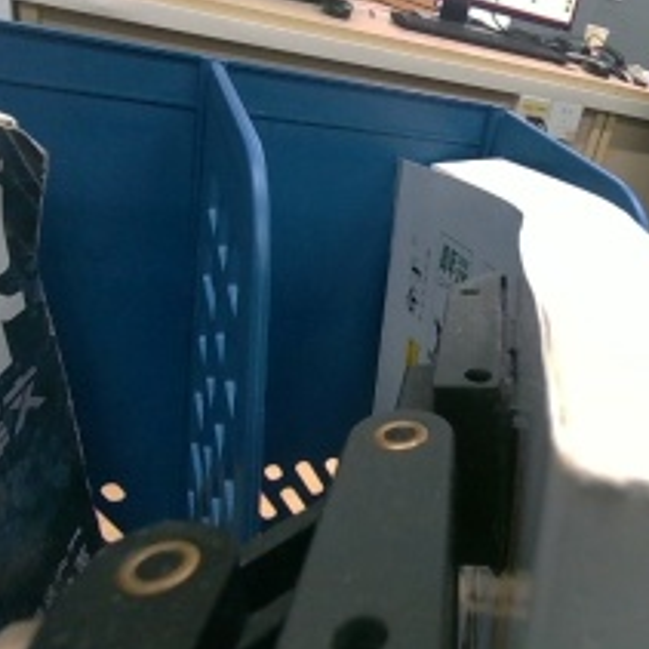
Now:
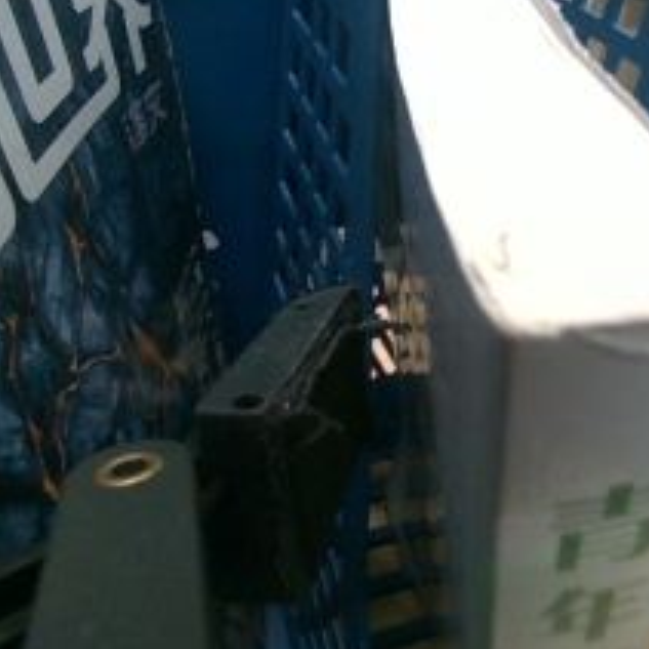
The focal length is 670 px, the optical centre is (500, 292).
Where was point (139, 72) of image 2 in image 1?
[0, 373]
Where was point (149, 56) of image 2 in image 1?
[18, 348]
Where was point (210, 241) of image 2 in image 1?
[115, 494]
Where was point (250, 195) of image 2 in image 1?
[161, 446]
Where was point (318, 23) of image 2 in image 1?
[217, 313]
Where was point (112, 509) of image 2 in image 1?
on the gripper
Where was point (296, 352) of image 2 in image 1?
on the gripper
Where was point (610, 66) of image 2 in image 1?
hidden
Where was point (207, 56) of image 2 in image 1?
[109, 314]
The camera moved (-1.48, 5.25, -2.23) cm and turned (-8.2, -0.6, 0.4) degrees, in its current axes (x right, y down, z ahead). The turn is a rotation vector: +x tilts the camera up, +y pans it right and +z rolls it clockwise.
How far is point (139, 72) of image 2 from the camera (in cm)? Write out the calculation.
Match in image 1: (0, 373)
Lens distortion: small
Corrected for the turn = (0, 373) rotated by (8.2, 0.6, -0.4) degrees = (15, 280)
Parallax in y = 280 − 72 = 208 px
Pixels from centre = 280 − 292 = -12 px
Depth = (focal length × move down − pixels from centre × move ahead) / parallax = (670 × 5.25 − (-12) × (-2.23)) / 208 = (3517.5 − 26.76) / 208 = 3490.74 / 208 = 16.8 cm
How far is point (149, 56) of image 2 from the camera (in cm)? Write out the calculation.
Match in image 1: (18, 348)
Lens distortion: small
Corrected for the turn = (18, 348) rotated by (8.2, 0.6, -0.4) degrees = (30, 255)
Parallax in y = 255 − 56 = 199 px
Pixels from centre = 255 − 292 = -37 px
Depth = (focal length × move down − pixels from centre × move ahead) / parallax = (670 × 5.25 − (-37) × (-2.23)) / 199 = (3517.5 − 82.51) / 199 = 3434.99 / 199 = 17.3 cm
